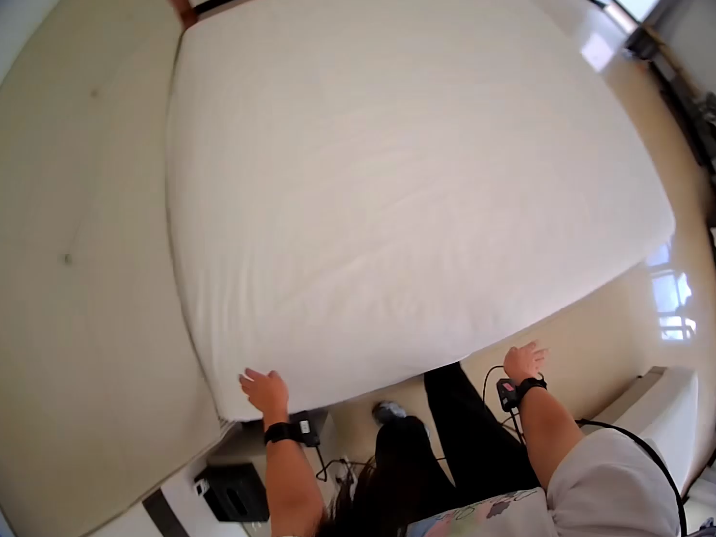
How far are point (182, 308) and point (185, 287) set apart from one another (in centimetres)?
6.0

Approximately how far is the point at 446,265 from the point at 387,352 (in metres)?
0.258

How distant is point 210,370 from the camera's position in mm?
688

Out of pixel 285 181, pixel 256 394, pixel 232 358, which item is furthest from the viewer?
pixel 285 181

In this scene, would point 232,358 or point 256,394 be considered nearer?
point 256,394

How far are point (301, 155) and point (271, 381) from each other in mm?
641

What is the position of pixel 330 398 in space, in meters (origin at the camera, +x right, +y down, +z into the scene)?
(-0.068, 0.325, 0.688)

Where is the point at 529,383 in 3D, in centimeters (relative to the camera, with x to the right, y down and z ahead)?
(32.3, 21.9, 46.0)

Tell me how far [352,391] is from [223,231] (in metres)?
0.544

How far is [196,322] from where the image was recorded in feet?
2.334

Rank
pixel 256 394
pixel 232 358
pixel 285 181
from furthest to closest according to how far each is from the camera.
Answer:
pixel 285 181
pixel 232 358
pixel 256 394

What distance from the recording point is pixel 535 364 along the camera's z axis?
58.2 cm

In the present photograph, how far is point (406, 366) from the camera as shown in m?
0.707

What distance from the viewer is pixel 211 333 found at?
705mm

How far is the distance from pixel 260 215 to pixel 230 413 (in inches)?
22.14

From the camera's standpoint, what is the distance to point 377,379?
0.694 metres

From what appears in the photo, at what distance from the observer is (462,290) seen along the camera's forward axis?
71.8 cm

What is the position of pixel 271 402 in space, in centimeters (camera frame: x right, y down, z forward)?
(-17.5, 27.1, 53.7)

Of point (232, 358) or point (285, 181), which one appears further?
point (285, 181)

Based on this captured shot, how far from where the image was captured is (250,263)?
727 mm

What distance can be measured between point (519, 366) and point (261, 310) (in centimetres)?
62.4

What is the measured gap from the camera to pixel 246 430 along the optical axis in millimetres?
1052
